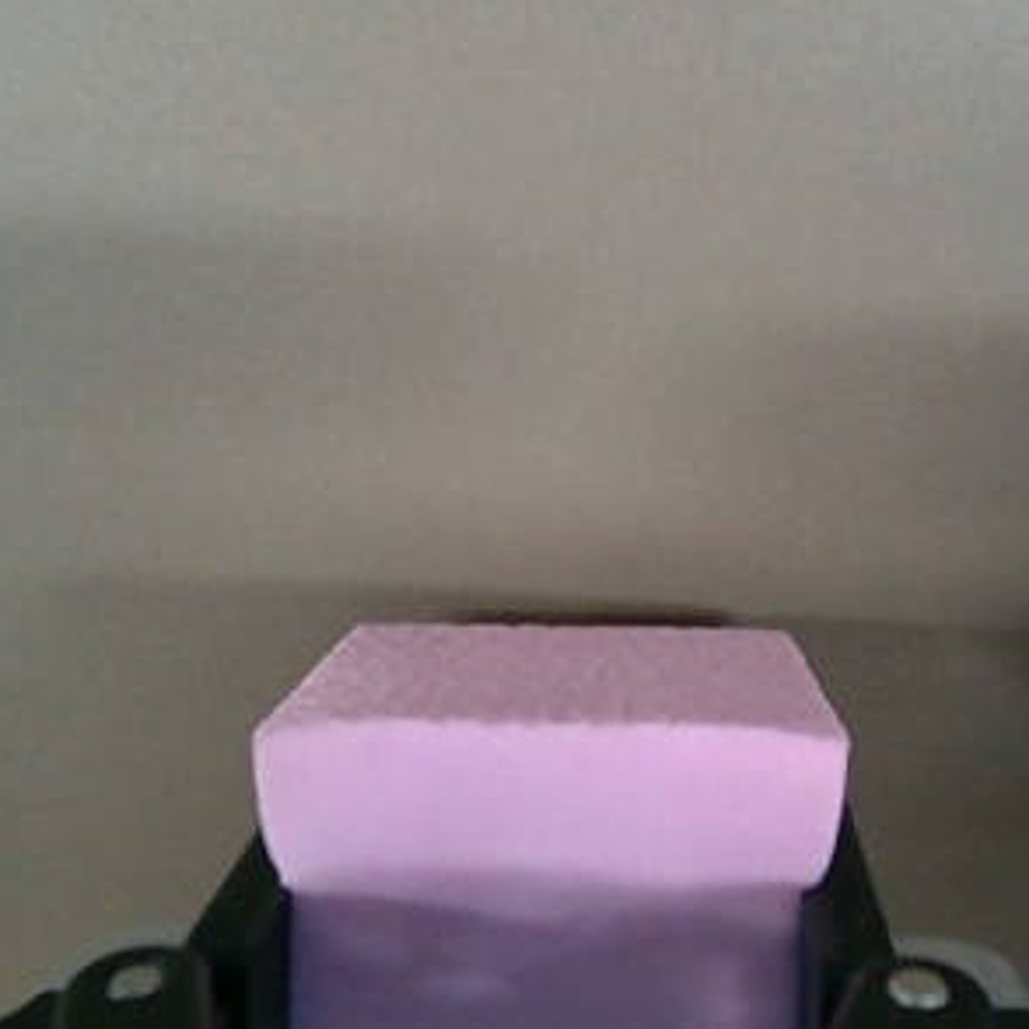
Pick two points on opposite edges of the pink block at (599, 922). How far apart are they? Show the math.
Real size ≈ 4.8 cm
Opposite edges: (295, 922), (796, 922)
Size in the image = 796 − 295 = 501 px
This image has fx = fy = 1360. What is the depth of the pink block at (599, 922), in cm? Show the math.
Distance = focal length × real size / size in the image = 1360 × 4.8 / 501 = 13.0 cm
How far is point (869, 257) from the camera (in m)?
0.194
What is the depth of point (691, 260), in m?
0.194
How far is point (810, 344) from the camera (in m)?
0.197
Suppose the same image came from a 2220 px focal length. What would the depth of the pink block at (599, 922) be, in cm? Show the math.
Distance = focal length × real size / size in the image = 2220 × 4.8 / 501 = 21.3 cm
